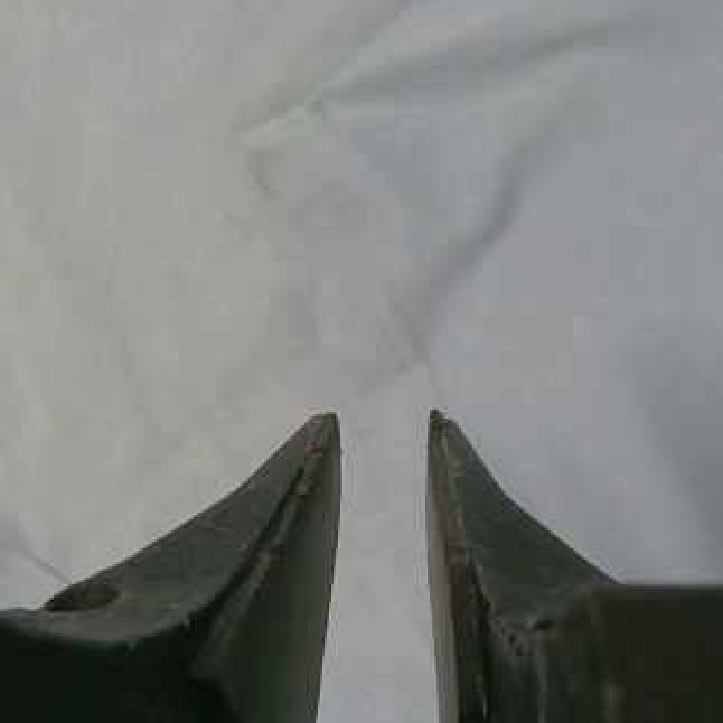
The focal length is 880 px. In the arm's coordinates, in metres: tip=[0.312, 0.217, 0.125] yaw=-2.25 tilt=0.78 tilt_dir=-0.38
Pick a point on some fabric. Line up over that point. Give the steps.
Fabric: pixel (654, 137)
Going straight down, the gripper lands at: (505, 343)
Gap right in the picture: about 0.040 m
Gap up in the picture: about 0.057 m
Picture right, in the arm's axes = (cos(yaw), sin(yaw)) = (cos(-2.25), sin(-2.25)) = (-0.628, -0.778)
Picture up, in the arm's axes = (-sin(yaw), cos(yaw)) = (0.778, -0.628)
Move = gap right * picture right + gap up * picture up = 0.040 * (-0.628, -0.778) + 0.057 * (0.778, -0.628) = (0.019, -0.067) m
New position = tip + move = (0.312, 0.217) + (0.019, -0.067) = (0.331, 0.150) m
Length of the move = sqrt(0.019^2 + (-0.067)^2) = 0.070 m
Lined up to begin with (within 0.02 m)? 0.070 >= 0.02, so no
